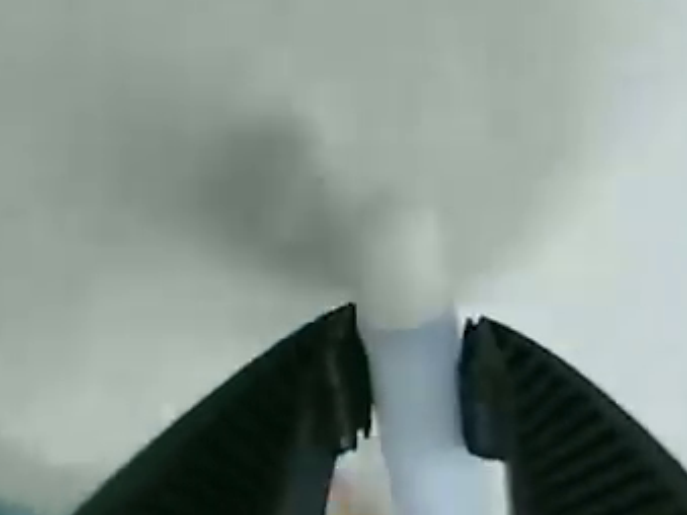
Can you estimate how far point <116, 108> is from the pale blue-white stick at <420, 422> (metres)? Return JSON.
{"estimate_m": 0.058}
In this picture, how far from the camera is the pale blue-white stick at <420, 422> (metres)? Return JSON.
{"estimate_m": 0.129}
Compared with point <195, 1>, is point <578, 345> closer to the camera? Return JSON.
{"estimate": false}
Please report the distance between the lens and point <100, 335>. In metres, please. Return JSON.
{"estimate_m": 0.130}
Please give distance of point <489, 110> from point <195, 1>. In metres, please. Return JSON.
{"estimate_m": 0.039}
what is distance between point <578, 345> and point <100, 335>
In metres, please. Return JSON.
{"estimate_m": 0.069}
Would point <345, 355> be more than 0.3 m from the camera in this shot? Return JSON.
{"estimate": false}
